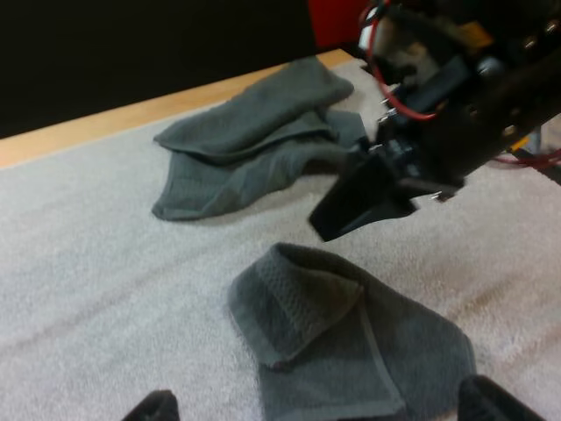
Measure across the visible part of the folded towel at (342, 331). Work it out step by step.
Actual span ≈ 18.7 cm
Edge pixels: (242, 331), (462, 331)
Span in the image = 462 - 242 = 220 px
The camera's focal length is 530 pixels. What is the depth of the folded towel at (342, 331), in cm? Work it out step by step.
Depth = focal length × actual span / span in the image = 530 × 18.7 / 220 = 45.0 cm
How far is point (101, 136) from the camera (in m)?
0.581
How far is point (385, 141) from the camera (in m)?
0.304
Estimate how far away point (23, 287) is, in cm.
43.2
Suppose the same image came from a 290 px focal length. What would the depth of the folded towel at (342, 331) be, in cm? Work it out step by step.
Depth = focal length × actual span / span in the image = 290 × 18.7 / 220 = 24.6 cm
